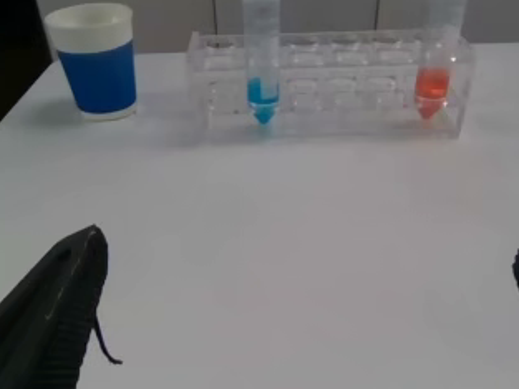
Does a 5.2 inches opening suffice to grasp the blue paper cup seen at column 92, row 30 across its width? Yes or no?
Answer: Yes
